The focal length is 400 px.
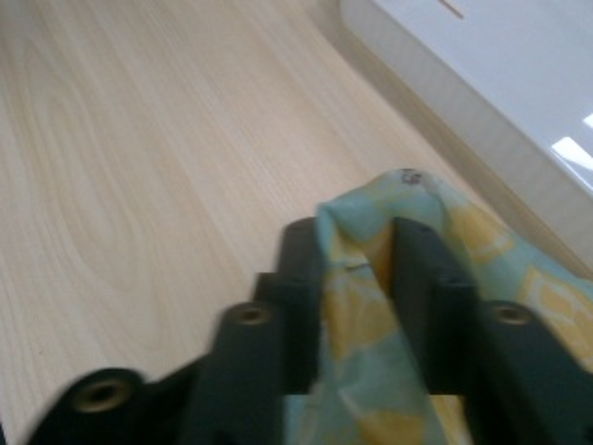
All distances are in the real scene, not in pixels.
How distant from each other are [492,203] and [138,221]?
17.9 centimetres

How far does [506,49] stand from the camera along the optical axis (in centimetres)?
23.9

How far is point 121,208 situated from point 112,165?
27mm

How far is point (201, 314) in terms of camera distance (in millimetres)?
184

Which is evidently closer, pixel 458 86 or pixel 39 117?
pixel 458 86

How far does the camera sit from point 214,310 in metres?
0.184

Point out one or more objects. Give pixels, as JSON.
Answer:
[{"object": "lemon fabric", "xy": [362, 279]}]

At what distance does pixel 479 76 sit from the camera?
230 mm

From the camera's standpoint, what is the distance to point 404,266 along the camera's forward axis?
93mm

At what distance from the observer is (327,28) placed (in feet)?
0.833

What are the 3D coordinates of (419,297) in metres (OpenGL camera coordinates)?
(0.026, -0.015, -0.082)

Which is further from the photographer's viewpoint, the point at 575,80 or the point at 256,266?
the point at 575,80

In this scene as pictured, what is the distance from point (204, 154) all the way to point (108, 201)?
0.054 meters

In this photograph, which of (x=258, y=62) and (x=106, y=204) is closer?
(x=106, y=204)

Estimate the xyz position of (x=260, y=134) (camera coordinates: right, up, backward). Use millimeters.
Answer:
(-20, 48, -222)

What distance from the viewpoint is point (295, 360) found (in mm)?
79

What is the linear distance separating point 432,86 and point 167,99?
0.480ft

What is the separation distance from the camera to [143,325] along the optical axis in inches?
7.18
